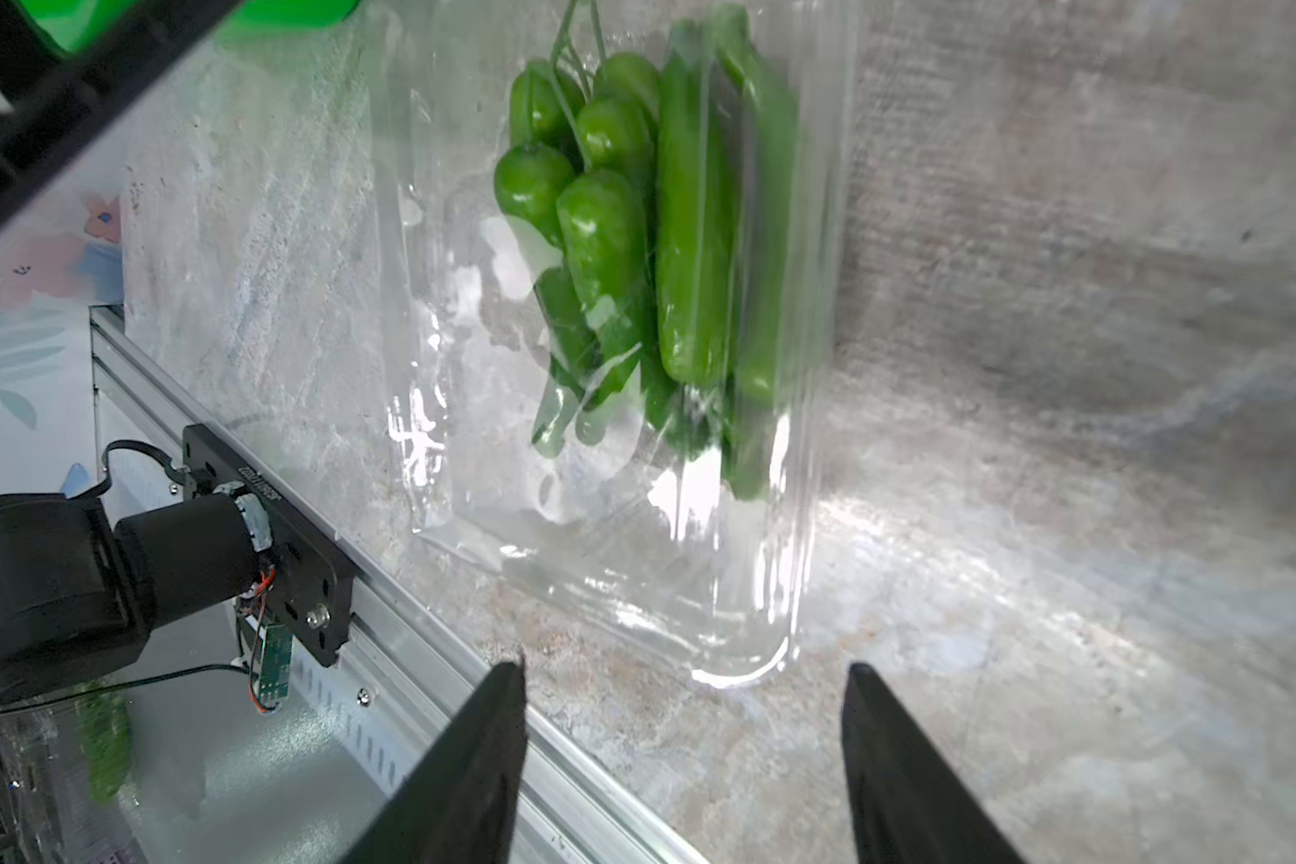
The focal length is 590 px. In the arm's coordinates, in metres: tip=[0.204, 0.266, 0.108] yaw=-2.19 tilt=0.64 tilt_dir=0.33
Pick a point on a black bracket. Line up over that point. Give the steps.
Black bracket: at (307, 601)
Where the gripper would land: (864, 508)
Gap right in the picture: about -0.323 m
Gap up in the picture: about -0.112 m
Picture right, in the arm's axes = (cos(yaw), sin(yaw)) = (cos(-2.19), sin(-2.19)) = (-0.580, -0.814)
Picture up, in the arm's axes = (-sin(yaw), cos(yaw)) = (0.814, -0.580)
Move = gap right * picture right + gap up * picture up = -0.323 * (-0.580, -0.814) + (-0.112) * (0.814, -0.580) = (0.096, 0.328) m
Target = tip + move = (0.204, 0.266) + (0.096, 0.328) = (0.300, 0.594) m
Length of the move = sqrt(0.096^2 + 0.328^2) = 0.342 m
Lined up already (within 0.02 m)? 0.342 >= 0.02, so no
